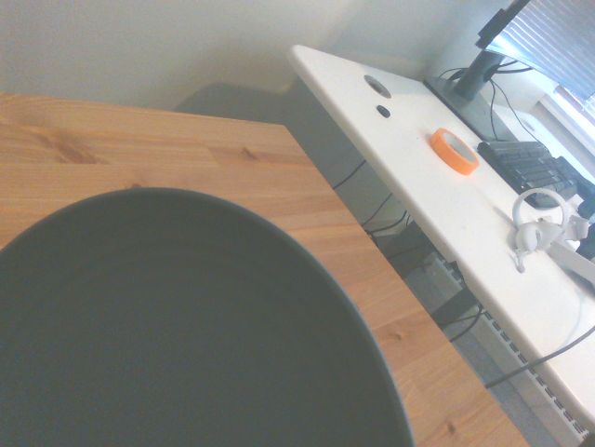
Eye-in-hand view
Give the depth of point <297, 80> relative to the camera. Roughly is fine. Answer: It's about 130 cm away.
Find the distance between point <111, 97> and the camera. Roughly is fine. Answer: Looks like 100 cm.
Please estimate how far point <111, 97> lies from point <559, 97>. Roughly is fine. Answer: Around 228 cm.
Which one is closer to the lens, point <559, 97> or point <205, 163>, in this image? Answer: Should be point <205, 163>.
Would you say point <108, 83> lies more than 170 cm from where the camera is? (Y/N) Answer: N
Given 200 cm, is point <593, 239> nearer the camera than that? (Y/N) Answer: Y
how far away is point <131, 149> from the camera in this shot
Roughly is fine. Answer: Around 55 cm.
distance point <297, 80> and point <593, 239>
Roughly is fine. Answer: Around 74 cm, point to point.
